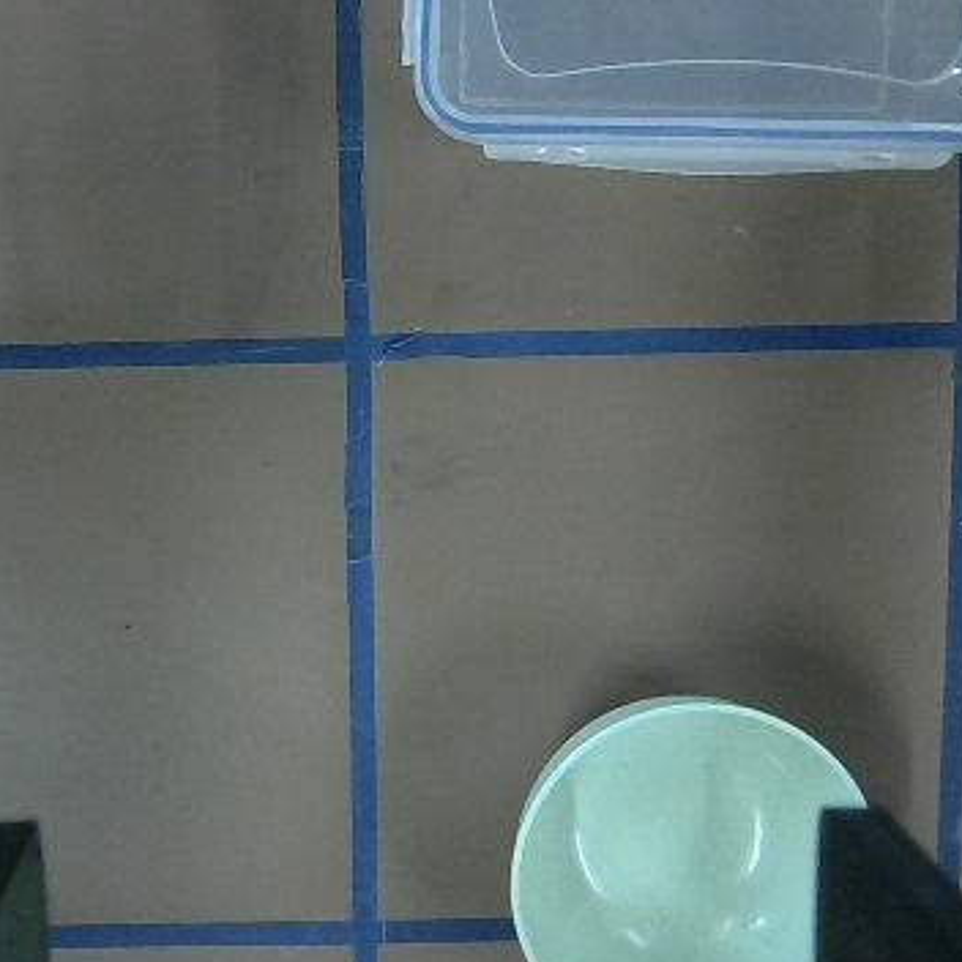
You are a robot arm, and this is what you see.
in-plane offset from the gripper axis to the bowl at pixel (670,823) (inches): 5 to the right and 6 down
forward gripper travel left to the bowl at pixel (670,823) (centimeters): 33
